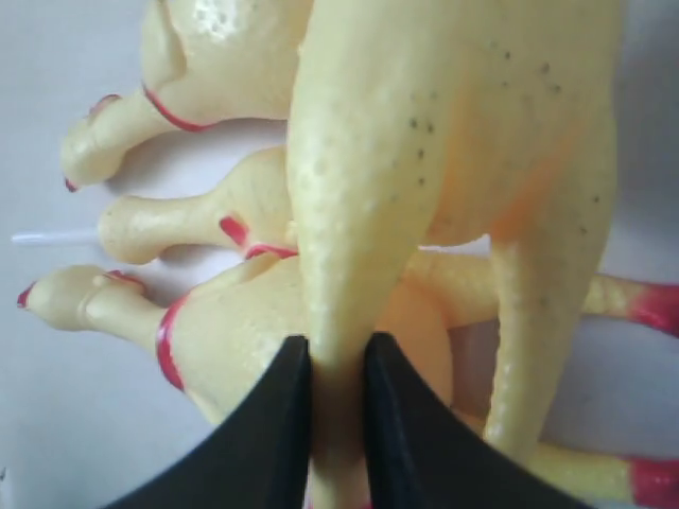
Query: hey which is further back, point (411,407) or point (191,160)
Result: point (191,160)
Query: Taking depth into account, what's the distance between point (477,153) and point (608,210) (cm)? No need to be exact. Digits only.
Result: 4
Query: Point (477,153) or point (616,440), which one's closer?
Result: point (477,153)
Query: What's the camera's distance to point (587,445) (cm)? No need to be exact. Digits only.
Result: 18
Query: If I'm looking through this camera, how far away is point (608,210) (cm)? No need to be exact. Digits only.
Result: 12
